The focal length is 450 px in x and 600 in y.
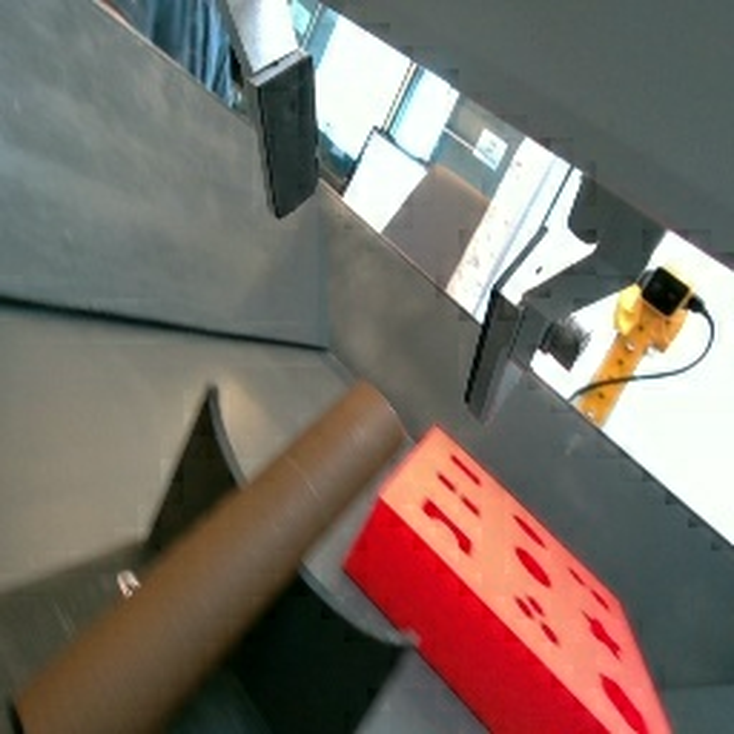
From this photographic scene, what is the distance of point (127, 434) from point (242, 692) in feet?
0.468

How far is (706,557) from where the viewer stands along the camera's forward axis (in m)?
0.480

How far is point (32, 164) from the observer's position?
306 millimetres

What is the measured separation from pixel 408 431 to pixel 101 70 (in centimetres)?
44.1

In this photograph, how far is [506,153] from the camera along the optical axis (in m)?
2.729

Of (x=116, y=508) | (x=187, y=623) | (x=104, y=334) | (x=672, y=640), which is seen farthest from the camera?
(x=672, y=640)

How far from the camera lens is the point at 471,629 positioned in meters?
0.281

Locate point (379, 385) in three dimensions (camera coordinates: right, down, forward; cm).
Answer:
(2.9, 2.0, 62.0)

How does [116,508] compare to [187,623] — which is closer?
[187,623]

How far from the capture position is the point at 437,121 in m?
2.699

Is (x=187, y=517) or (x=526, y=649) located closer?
(x=187, y=517)

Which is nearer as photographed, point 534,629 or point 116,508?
point 116,508

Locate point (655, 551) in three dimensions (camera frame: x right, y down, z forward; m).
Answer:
(0.331, 0.156, 0.495)

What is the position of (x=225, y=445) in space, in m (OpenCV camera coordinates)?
(-0.060, 0.027, 0.200)

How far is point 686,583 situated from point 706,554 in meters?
0.032

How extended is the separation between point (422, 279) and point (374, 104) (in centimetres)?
252.5

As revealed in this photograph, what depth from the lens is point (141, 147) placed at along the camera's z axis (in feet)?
1.286

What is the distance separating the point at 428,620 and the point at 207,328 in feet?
0.933

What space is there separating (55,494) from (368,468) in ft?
0.494

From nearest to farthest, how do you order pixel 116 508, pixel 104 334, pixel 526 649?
pixel 116 508 → pixel 526 649 → pixel 104 334

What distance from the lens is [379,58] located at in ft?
9.455

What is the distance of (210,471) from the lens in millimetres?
200

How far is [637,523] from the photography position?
19.86 inches
